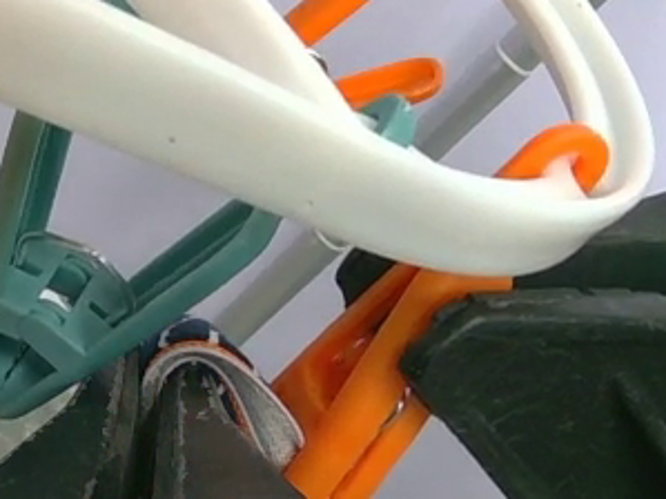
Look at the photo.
What is the depth value of the surface at (x=221, y=174)?

roughly 86 millimetres

Straight-line distance, the surface at (x=611, y=468) to the surface at (x=653, y=108)?

roughly 424 millimetres

depth of the surface at (x=451, y=14)

roughly 538 millimetres

please estimate depth for the surface at (x=54, y=426)

roughly 98 millimetres

If you measured from the camera, how much farther would the surface at (x=653, y=108) be than the surface at (x=513, y=199)?

roughly 420 millimetres

I need to know if the surface at (x=611, y=468) is closer than 200 millimetres to the camera. Answer yes or no.

yes

From this vantage point, how far off is the surface at (x=90, y=411)?

roughly 104 millimetres

Now find how far the surface at (x=54, y=426) is from the surface at (x=90, y=411).

roughly 6 millimetres

